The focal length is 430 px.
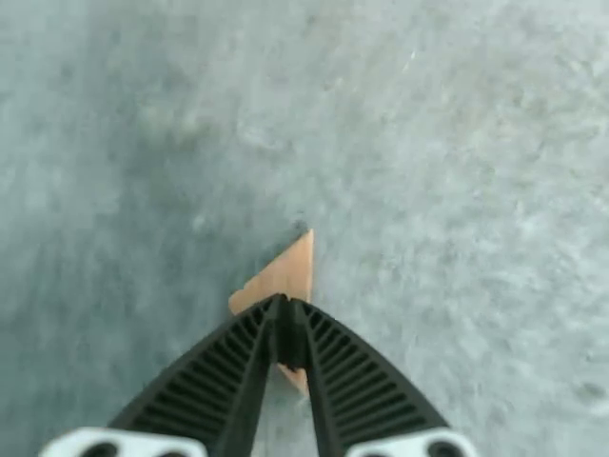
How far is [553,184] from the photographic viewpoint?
0.515 ft

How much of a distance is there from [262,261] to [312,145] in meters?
0.045

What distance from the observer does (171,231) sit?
13.6 centimetres

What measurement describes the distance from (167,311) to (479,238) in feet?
0.341

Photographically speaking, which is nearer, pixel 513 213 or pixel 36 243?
pixel 36 243

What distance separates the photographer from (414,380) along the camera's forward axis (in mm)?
131

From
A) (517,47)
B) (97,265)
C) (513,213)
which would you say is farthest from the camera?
(517,47)

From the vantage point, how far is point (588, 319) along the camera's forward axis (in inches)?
5.60

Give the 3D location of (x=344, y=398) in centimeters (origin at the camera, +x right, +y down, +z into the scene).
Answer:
(0.6, 3.5, 8.9)

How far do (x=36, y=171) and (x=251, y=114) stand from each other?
0.072 meters

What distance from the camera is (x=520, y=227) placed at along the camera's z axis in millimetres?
150

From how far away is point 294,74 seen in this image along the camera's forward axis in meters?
0.160

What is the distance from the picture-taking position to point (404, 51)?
0.169 m

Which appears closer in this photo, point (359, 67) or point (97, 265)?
point (97, 265)

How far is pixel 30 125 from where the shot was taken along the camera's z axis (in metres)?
0.142

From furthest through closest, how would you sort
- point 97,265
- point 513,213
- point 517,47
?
point 517,47, point 513,213, point 97,265

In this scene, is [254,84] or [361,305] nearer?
[361,305]

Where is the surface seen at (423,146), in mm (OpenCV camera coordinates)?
(40, -30, 156)

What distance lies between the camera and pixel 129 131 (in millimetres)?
145

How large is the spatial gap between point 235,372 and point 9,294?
0.259 feet

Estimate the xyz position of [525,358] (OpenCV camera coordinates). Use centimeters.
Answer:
(6.7, 4.1, 13.6)

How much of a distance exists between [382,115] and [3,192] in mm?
128

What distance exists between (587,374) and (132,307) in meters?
0.143
